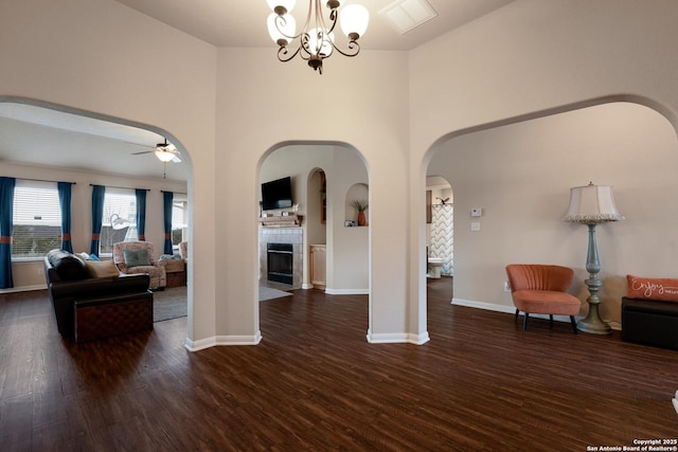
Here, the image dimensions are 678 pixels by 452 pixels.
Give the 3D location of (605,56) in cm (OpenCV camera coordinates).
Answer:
(200, -127, 216)

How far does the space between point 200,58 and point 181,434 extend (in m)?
3.39

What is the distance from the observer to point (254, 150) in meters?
3.18

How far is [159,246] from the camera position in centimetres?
838

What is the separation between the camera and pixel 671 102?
1916 mm

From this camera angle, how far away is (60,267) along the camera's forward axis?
349cm

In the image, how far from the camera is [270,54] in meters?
3.20

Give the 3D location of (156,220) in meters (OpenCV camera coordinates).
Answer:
(-5.27, -0.15, 8.30)

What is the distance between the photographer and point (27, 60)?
2117 millimetres

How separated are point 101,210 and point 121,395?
676 centimetres

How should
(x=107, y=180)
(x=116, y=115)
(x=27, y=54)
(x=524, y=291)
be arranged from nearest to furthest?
1. (x=27, y=54)
2. (x=116, y=115)
3. (x=524, y=291)
4. (x=107, y=180)

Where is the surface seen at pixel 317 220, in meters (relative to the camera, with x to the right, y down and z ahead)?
(-0.50, -0.12, 6.69)

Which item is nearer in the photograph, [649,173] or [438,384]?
[438,384]

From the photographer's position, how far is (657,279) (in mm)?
3312

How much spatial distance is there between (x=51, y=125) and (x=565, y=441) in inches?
346

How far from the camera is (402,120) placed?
3.28m

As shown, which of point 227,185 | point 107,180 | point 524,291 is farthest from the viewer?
point 107,180

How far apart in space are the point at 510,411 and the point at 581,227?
3113 mm

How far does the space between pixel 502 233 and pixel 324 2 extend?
3.97 m

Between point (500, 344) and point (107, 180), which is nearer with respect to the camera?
point (500, 344)

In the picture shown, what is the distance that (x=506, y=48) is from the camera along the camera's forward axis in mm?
2648

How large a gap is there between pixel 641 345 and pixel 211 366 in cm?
453
